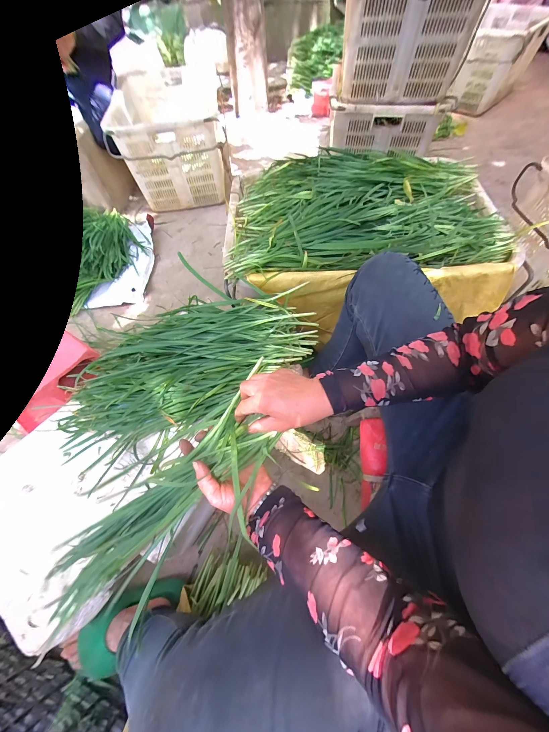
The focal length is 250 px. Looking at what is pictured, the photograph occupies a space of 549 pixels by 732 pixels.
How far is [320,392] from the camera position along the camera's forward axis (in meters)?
0.32

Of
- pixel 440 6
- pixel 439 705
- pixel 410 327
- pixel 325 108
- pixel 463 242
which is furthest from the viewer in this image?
pixel 325 108

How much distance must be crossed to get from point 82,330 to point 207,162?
87.5 centimetres

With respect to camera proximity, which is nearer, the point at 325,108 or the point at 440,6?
the point at 440,6

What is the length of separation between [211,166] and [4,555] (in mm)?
1391

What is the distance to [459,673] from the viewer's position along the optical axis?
161 millimetres

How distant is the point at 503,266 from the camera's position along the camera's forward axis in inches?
21.04

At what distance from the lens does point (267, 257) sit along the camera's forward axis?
536 mm

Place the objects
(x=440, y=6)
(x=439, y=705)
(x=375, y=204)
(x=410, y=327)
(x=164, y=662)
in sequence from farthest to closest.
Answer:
(x=440, y=6), (x=375, y=204), (x=410, y=327), (x=164, y=662), (x=439, y=705)

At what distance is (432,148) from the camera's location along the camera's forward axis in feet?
4.96

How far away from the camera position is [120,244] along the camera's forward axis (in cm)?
107.4

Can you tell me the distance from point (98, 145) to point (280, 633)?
164.8 cm

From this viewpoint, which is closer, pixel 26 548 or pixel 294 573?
pixel 294 573

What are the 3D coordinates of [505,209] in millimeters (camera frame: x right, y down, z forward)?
(1113, -751, 1216)

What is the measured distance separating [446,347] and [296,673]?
1.198 feet

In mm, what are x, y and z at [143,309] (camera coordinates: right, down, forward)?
(-506, -219, 977)

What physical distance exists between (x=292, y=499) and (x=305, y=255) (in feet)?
1.46

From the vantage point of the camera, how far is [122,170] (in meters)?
1.21

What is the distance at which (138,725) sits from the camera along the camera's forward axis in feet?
0.77

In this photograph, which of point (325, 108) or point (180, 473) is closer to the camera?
point (180, 473)

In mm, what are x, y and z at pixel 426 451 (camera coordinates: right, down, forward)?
(215, 121, 358)

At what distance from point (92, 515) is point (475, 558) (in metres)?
0.56

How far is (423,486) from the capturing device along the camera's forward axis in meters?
0.32
